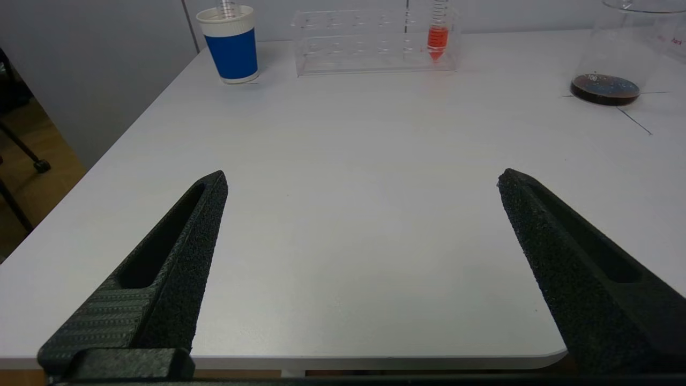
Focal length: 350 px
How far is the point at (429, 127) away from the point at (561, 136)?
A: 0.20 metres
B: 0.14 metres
B
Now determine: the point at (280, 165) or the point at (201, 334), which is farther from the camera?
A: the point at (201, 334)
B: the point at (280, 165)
B
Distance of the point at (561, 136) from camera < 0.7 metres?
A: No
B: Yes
B
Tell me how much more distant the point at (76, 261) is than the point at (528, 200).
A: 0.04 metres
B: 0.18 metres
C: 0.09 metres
B
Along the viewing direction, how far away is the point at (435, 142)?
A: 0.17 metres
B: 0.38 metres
B
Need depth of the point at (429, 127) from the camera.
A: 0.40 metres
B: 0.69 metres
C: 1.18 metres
A
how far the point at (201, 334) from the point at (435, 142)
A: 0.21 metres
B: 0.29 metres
B
